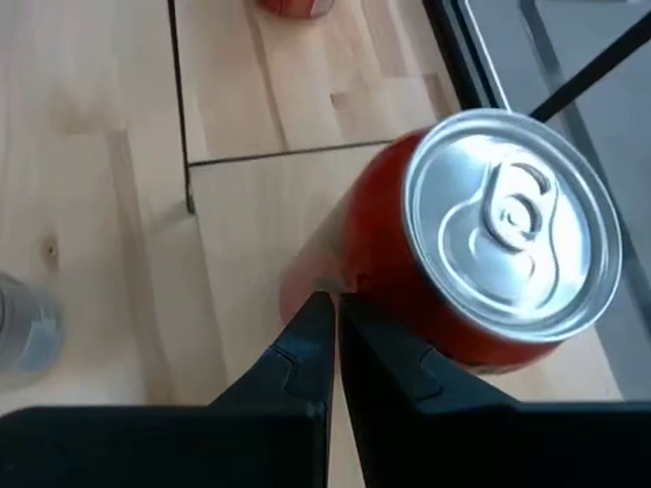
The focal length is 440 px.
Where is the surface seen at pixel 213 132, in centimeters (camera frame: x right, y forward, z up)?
(-6.9, 26.7, 6.9)

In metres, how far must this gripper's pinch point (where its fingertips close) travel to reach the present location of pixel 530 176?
0.060

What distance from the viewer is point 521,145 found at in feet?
0.385

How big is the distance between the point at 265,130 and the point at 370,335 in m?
0.220

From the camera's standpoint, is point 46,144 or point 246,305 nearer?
point 246,305

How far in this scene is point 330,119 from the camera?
29.1 centimetres

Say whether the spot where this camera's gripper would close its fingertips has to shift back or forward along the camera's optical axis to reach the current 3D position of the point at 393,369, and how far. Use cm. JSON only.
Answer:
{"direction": "back", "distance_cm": 4.2}

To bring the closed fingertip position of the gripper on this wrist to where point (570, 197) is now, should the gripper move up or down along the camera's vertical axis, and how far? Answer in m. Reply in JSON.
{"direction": "up", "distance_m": 0.031}

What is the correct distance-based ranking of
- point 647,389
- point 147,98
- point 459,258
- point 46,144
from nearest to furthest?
1. point 459,258
2. point 46,144
3. point 147,98
4. point 647,389

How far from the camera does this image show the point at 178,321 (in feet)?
0.757

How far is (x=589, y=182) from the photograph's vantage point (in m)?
0.119

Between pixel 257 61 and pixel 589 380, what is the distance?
271mm

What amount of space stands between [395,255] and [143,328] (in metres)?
0.173

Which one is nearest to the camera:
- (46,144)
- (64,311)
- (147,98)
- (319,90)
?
(64,311)

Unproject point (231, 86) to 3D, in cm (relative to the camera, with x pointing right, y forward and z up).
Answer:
(-6.1, 27.9, 10.2)

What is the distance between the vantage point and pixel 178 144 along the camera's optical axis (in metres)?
0.259

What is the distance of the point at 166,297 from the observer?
23.3 centimetres

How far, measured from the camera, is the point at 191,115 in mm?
266

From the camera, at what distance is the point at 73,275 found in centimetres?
22.3

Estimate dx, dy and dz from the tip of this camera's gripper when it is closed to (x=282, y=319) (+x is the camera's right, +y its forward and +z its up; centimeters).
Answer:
(-2.5, 8.9, -1.6)

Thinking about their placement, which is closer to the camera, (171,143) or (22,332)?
(22,332)

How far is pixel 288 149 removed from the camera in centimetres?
27.7

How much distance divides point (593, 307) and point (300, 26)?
0.899 ft

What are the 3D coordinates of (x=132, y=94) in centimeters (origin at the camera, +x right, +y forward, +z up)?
(-11.8, 26.0, 9.1)

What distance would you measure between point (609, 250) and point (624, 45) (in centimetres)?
14.4

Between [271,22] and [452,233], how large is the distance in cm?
26.0

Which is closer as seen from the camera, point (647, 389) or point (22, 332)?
point (22, 332)
